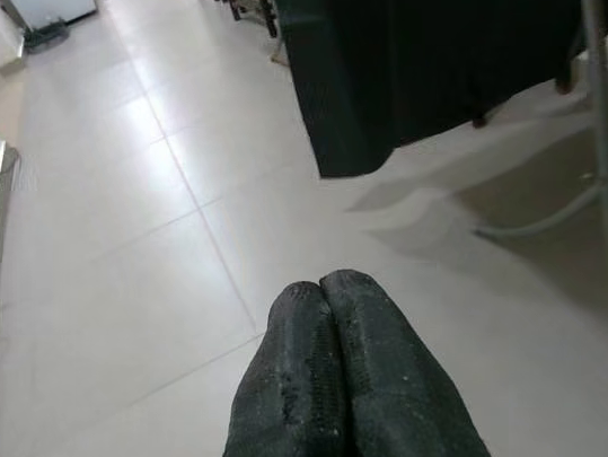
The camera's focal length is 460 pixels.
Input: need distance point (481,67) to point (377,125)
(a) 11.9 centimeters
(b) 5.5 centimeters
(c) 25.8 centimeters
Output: (c)
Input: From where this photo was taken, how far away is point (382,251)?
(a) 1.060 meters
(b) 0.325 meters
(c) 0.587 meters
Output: (a)
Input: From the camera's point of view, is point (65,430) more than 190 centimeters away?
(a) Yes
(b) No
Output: (b)
